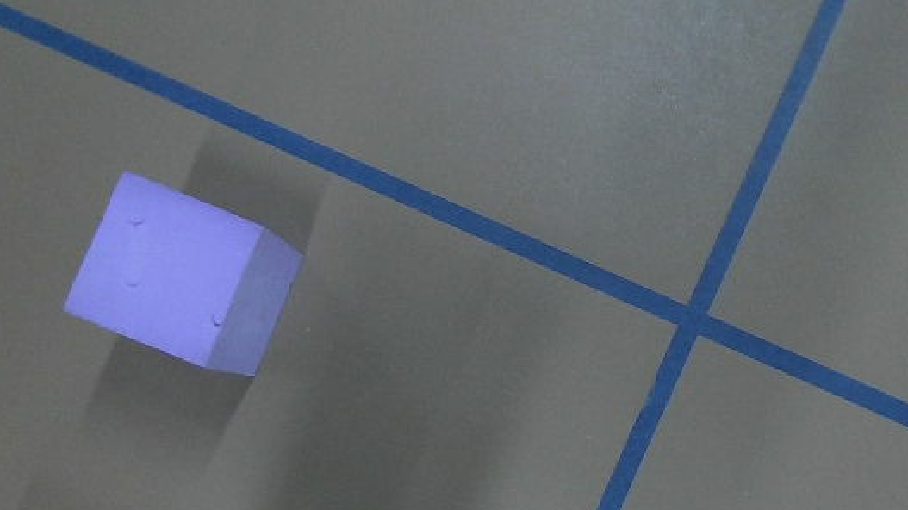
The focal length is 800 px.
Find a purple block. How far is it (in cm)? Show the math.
Position in the image: (183, 276)
Opposite edges: (93, 239), (278, 315)
Size in the image = sqrt((278 - 93)^2 + (315 - 239)^2) = 200 px
Physical size: about 7.9 cm
Depth = focal length * physical size / size in the image = 800 * 7.9 / 200 = 31.6 cm
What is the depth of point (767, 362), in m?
0.361
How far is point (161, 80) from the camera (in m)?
0.373
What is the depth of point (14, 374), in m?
0.366
